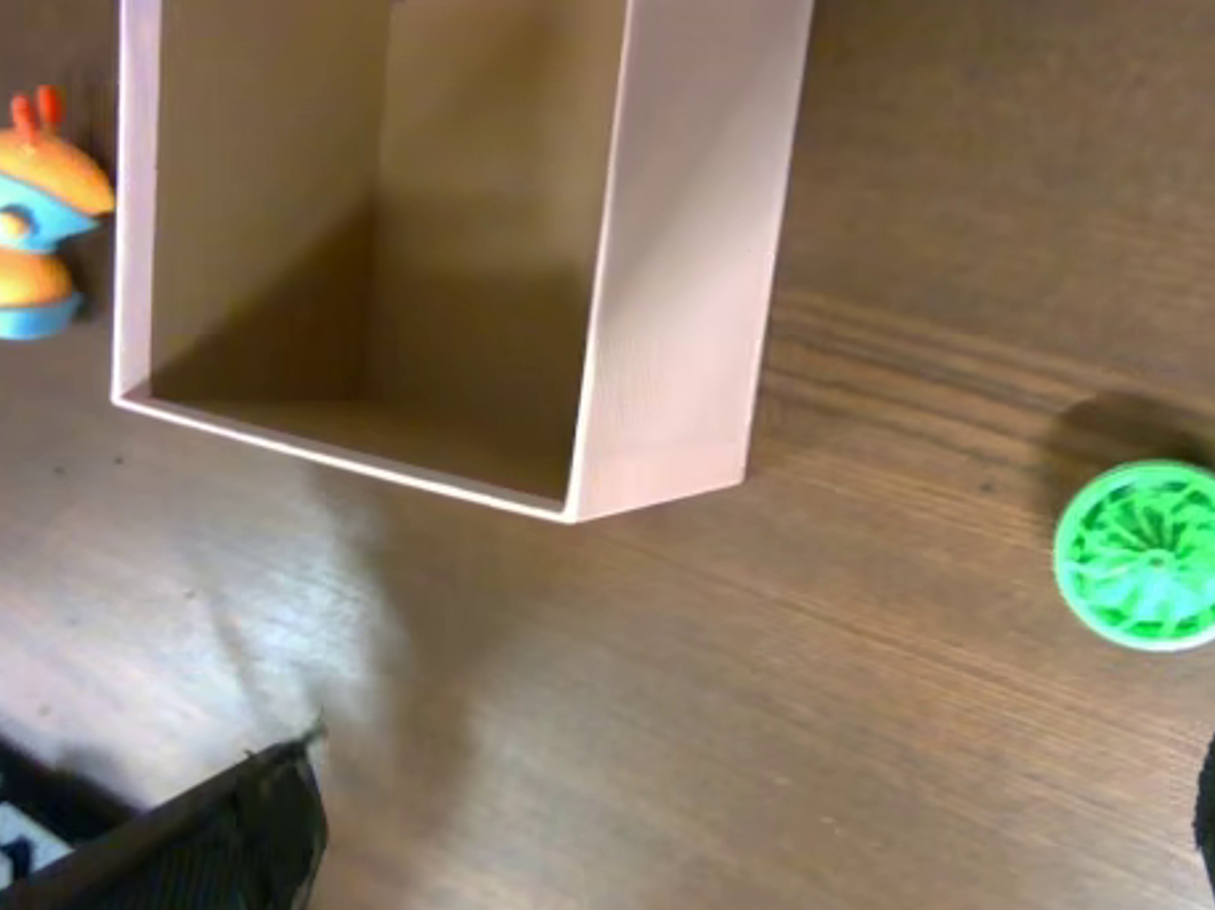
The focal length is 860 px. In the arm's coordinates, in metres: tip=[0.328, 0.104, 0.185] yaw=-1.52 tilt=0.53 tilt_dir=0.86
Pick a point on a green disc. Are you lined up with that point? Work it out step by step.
Green disc: pixel (1160, 534)
Spot straight below the gripper: (982, 544)
Error right in the picture ~ 0.050 m
Error up in the picture ~ 0.009 m
Picture right, in the arm's axes = (cos(yaw), sin(yaw)) = (cos(-1.52), sin(-1.52)) = (0.051, -0.999)
Picture up, in the arm's axes = (-sin(yaw), cos(yaw)) = (0.999, 0.051)
Move = error right * picture right + error up * picture up = 0.050 * (0.051, -0.999) + 0.009 * (0.999, 0.051) = (0.012, -0.049) m
New position = tip + move = (0.328, 0.104) + (0.012, -0.049) = (0.340, 0.055) m
Distance to move = sqrt(0.012**2 + (-0.049)**2) = 0.050 m
Lined up (within 0.02 m)? 0.050 >= 0.02, so no
